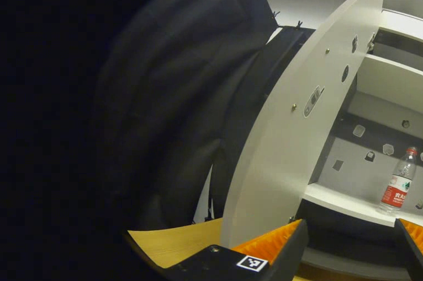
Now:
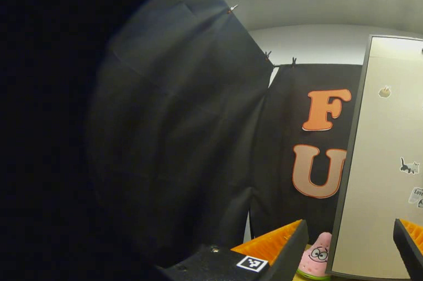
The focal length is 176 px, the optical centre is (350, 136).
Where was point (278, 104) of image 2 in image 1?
[271, 62]
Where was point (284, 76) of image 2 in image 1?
[285, 36]
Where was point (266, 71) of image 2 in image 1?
[269, 28]
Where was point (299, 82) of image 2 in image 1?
[297, 45]
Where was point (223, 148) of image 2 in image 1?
[203, 94]
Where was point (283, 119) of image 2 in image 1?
[271, 78]
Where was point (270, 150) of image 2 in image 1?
[249, 106]
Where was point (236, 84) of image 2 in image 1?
[234, 34]
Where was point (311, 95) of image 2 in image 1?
hidden
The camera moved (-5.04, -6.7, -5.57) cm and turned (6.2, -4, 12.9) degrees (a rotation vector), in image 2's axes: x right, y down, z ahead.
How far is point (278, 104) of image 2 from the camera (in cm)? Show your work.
Same point in image 1: (271, 62)
Lens distortion: too large to triangulate
Depth: about 107.9 cm
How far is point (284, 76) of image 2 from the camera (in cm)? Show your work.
Same point in image 1: (285, 36)
Lens distortion: too large to triangulate
Depth: about 116.9 cm
